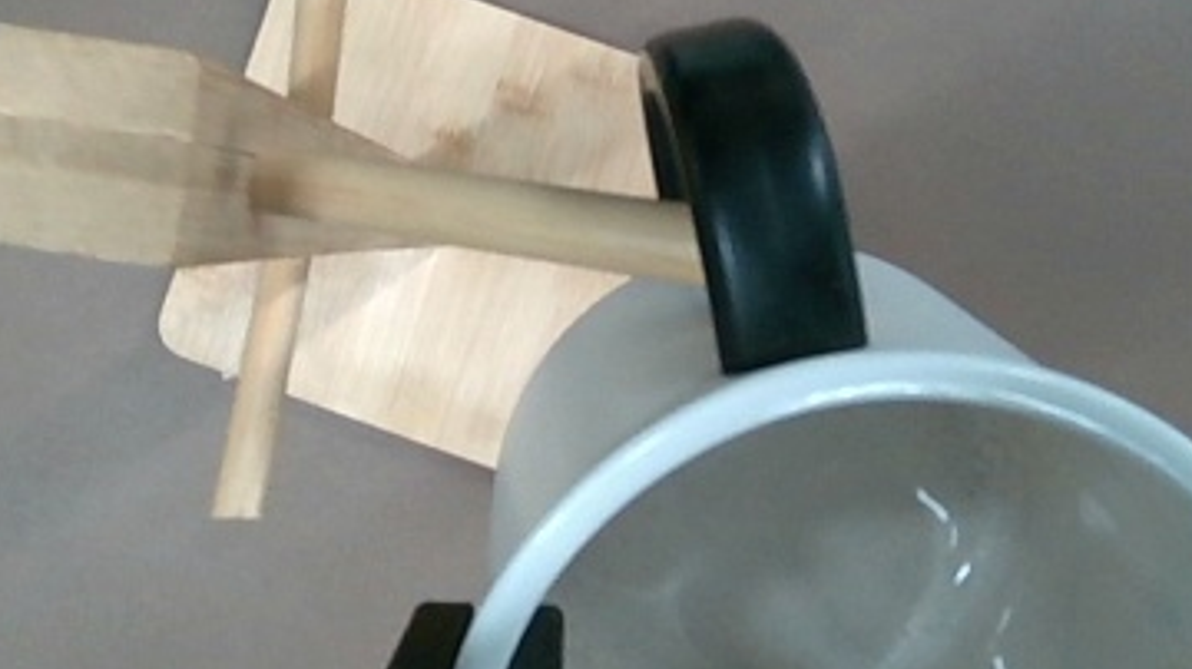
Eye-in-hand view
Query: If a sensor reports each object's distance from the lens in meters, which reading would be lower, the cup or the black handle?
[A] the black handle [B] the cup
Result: [A]
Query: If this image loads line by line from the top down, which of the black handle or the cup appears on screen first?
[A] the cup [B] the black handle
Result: [B]
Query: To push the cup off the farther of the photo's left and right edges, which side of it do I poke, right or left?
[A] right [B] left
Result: [A]
